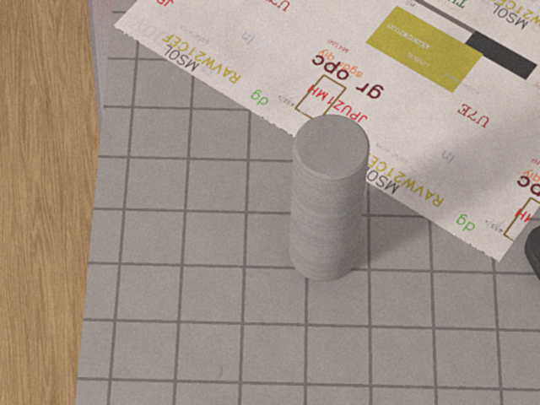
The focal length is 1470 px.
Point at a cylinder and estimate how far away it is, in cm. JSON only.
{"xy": [327, 196], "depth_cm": 55.8}
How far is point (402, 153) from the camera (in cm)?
65.3
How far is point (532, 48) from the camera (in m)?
0.68
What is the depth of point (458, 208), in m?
0.64
